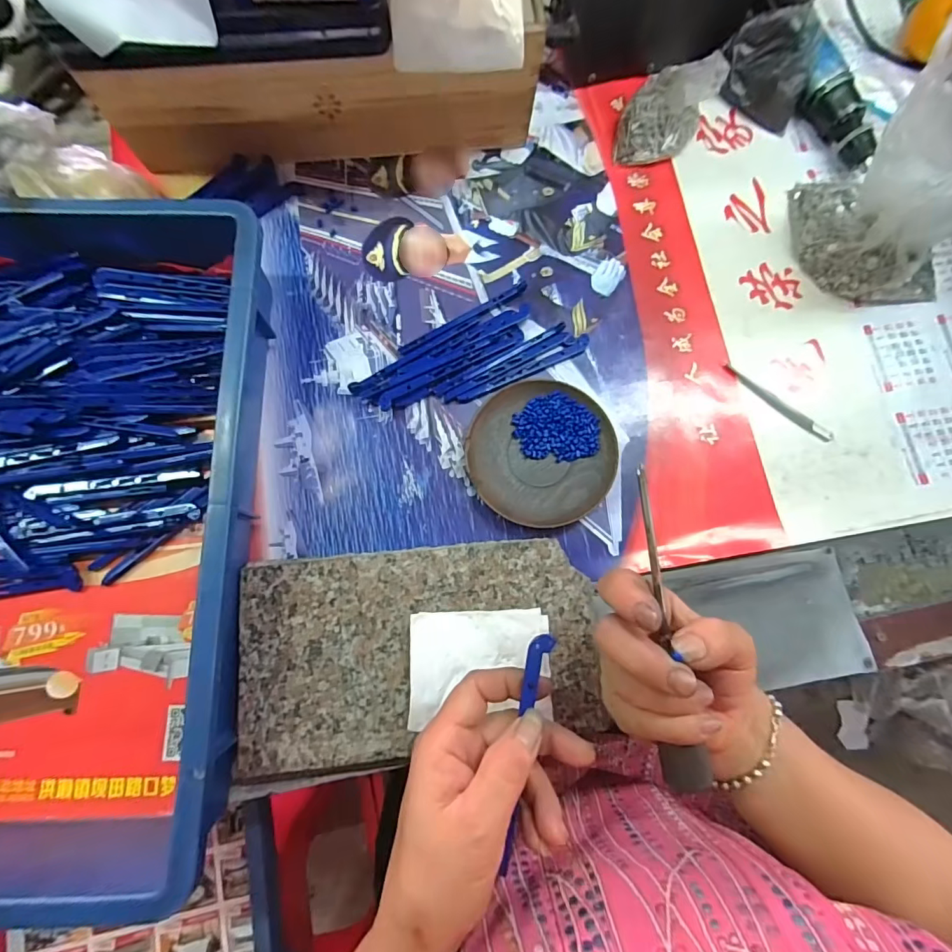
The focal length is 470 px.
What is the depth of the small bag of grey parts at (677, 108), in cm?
41.1
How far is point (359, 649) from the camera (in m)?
0.32
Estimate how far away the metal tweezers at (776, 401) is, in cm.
38.8
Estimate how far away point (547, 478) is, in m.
0.36
